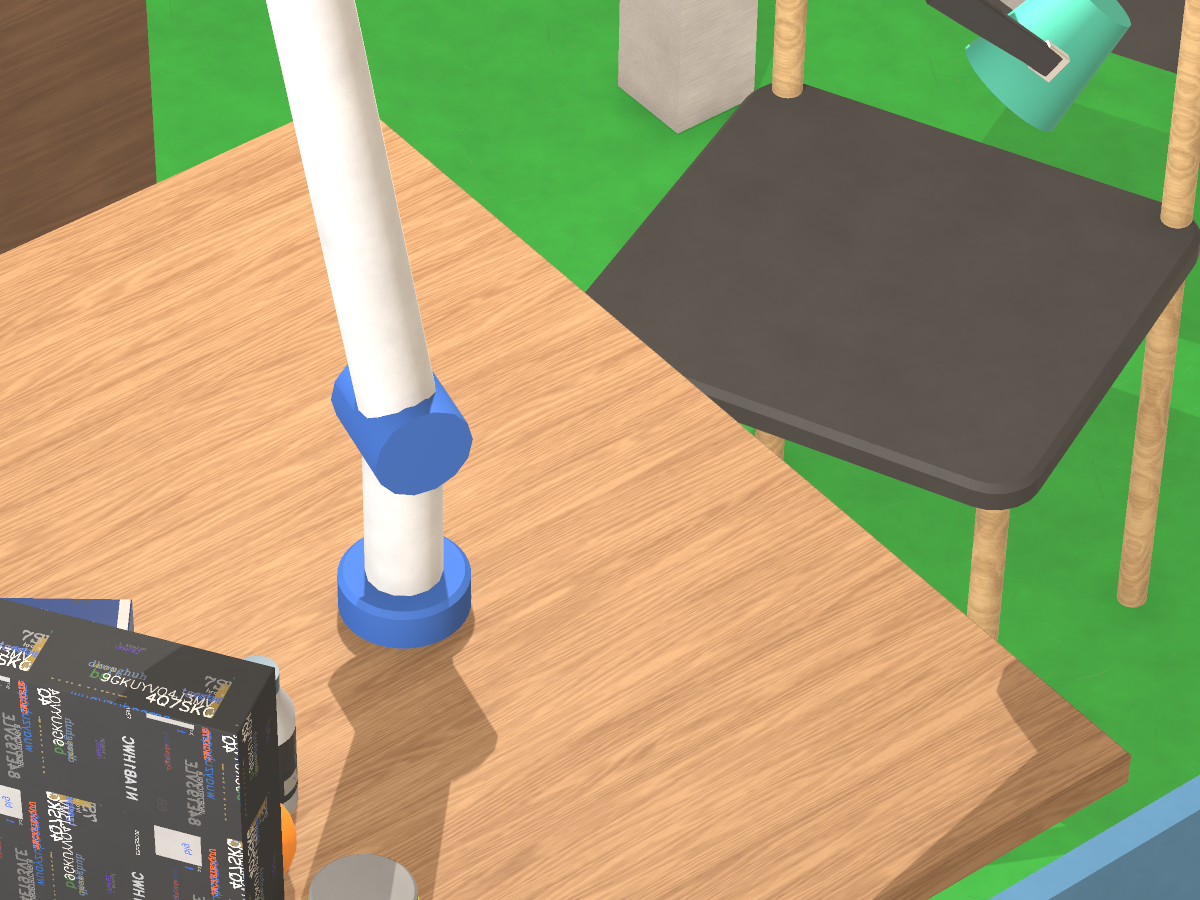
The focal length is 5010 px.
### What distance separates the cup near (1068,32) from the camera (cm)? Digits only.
332

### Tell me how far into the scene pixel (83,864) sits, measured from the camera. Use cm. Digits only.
305

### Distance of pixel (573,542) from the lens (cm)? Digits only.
348

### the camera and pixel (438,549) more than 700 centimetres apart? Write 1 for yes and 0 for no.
0

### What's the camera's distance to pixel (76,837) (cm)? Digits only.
303

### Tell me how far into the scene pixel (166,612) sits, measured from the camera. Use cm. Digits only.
342

